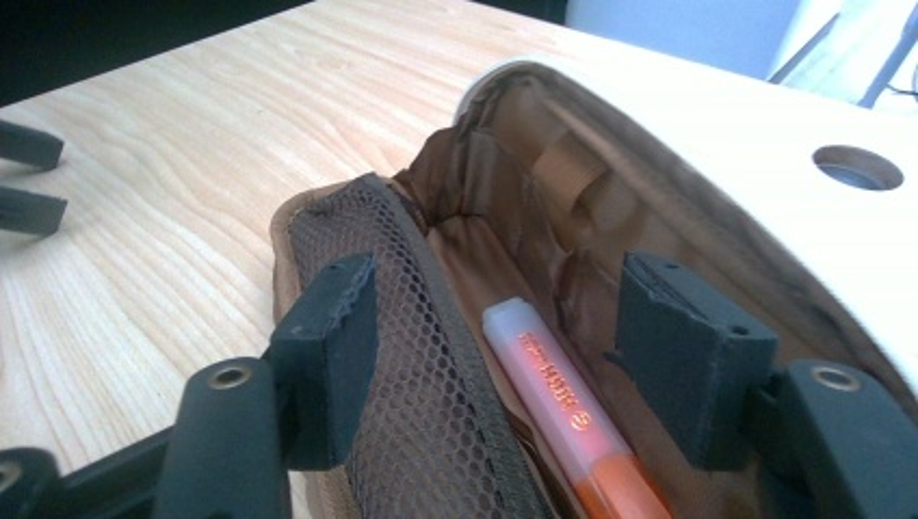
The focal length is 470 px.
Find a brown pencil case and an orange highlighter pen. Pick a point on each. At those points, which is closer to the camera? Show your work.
Brown pencil case: pixel (544, 189), depth ≈ 19.3 cm
Orange highlighter pen: pixel (594, 455), depth ≈ 16.3 cm
Compare the depths: 16.3 < 19.3
Closer to the camera: orange highlighter pen
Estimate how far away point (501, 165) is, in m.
0.220
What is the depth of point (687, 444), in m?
0.077
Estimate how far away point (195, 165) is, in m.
0.326
